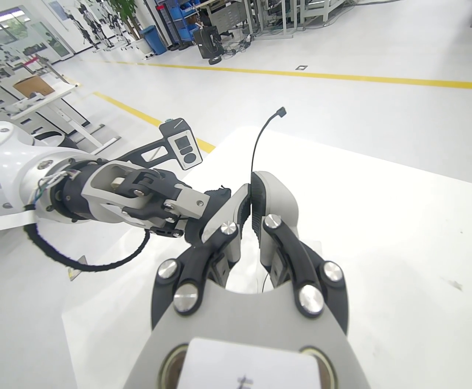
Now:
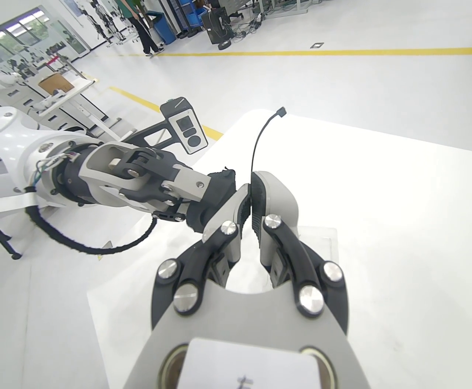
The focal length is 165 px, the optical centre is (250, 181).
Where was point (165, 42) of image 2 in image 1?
[155, 52]
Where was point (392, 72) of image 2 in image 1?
[367, 95]
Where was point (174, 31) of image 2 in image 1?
[165, 43]
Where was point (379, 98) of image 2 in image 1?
[357, 119]
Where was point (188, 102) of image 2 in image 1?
[186, 124]
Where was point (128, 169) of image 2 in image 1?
[134, 189]
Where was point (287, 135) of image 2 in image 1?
[276, 152]
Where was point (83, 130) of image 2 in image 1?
[61, 135]
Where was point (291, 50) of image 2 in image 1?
[278, 70]
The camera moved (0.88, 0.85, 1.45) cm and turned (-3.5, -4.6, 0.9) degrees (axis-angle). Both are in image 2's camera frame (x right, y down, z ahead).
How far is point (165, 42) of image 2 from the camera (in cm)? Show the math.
In image 1: (155, 52)
Lens distortion: small
Without the rotation = (155, 52) rotated by (3.5, 4.6, -0.9) degrees = (166, 43)
Shift in x = 166 − 165 = 1 px, too small to triangulate
Estimated depth ≈ 439.4 cm
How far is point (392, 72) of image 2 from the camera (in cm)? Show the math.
In image 1: (367, 95)
Lens distortion: small
Without the rotation = (367, 95) rotated by (3.5, 4.6, -0.9) degrees = (391, 73)
Shift in x = 391 − 392 = -1 px, too small to triangulate
Estimated depth ≈ 138.6 cm
